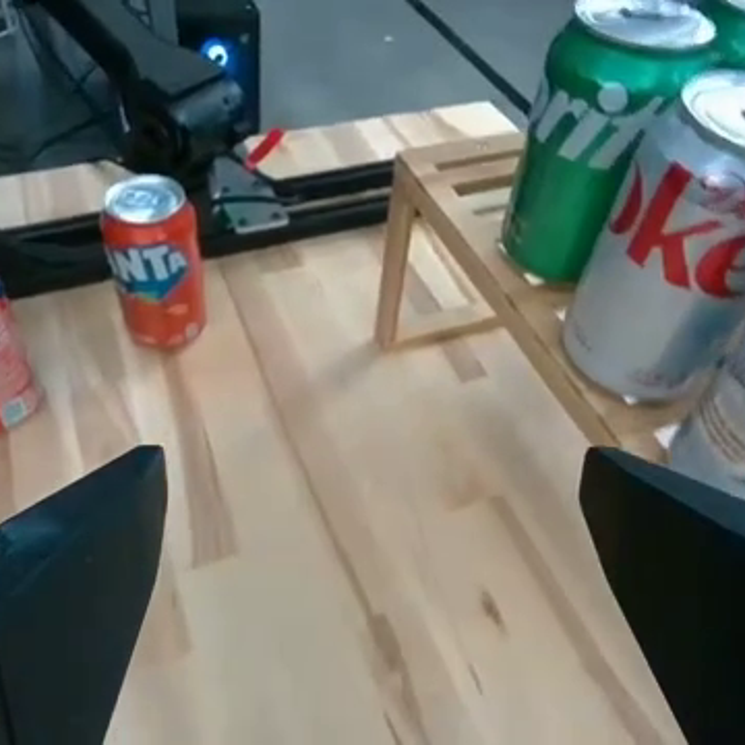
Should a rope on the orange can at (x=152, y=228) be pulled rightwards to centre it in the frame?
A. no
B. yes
B.
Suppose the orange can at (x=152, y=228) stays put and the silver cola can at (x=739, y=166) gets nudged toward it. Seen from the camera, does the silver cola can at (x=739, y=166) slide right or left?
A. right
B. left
B.
